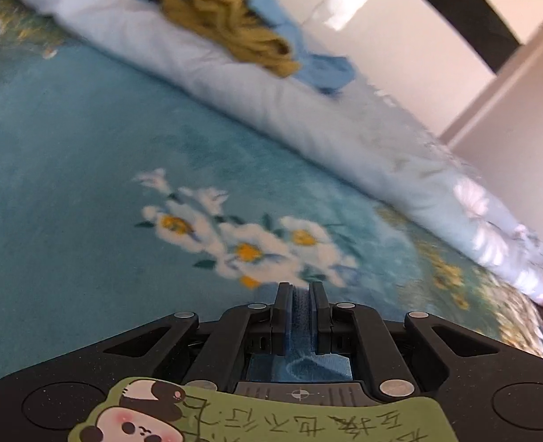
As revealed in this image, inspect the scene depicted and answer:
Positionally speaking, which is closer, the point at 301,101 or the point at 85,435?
the point at 85,435

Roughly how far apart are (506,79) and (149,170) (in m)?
3.70

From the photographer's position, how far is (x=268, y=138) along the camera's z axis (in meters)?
0.43

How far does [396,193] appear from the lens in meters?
0.48

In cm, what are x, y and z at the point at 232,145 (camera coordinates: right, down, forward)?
(-4.6, -8.6, 37.2)

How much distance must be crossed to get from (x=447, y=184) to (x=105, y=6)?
0.62 m

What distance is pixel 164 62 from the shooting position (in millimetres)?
357

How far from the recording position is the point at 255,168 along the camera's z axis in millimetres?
369

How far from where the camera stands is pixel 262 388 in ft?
0.20

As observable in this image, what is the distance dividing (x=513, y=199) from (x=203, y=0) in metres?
2.71

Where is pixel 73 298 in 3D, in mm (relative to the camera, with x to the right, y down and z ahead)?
(-114, 44, 163)

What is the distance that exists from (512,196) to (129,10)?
2.82 meters

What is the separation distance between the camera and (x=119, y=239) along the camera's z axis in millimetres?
210

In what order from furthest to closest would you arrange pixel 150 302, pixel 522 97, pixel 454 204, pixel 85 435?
pixel 522 97 → pixel 454 204 → pixel 150 302 → pixel 85 435

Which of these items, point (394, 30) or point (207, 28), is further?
point (394, 30)

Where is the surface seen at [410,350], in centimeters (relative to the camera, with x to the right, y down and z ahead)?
(3.9, 3.8, 8.5)

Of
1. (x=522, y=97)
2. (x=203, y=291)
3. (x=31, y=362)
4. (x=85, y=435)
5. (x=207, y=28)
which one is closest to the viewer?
(x=85, y=435)

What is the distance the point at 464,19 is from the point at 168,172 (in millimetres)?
1778

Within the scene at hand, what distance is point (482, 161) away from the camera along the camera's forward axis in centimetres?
263.1

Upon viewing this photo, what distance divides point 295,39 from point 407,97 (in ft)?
4.43

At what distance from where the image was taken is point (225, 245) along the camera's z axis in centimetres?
26.6

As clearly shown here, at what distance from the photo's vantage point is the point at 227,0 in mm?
366

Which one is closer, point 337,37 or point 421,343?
point 421,343
